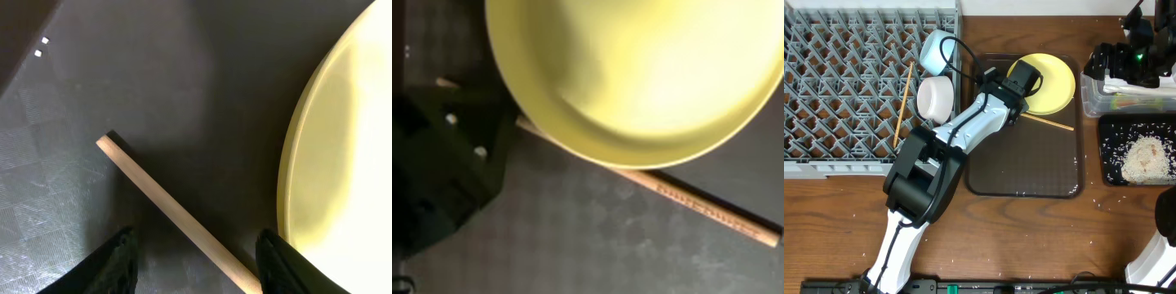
[request] So how far away from us is pixel column 614, row 11 in this picture (cm)? Number only.
[reply] 31.8
[request] Please report the distance between the lens and pixel column 731, row 248. (Unit: cm) Number only.
[reply] 29.8
[request] Pixel column 649, row 119 is how far from the camera (cm)? Number only.
[reply] 31.3
[request] Depth to pixel column 735, row 232, please. (Unit: cm) Number only.
[reply] 29.6
[request] What is the distance between the camera and pixel column 645, row 286 (cm)? Number only.
[reply] 32.8
[request] dist pixel column 679, row 23 to pixel column 735, row 232 (cm)? Number only.
[reply] 11.8
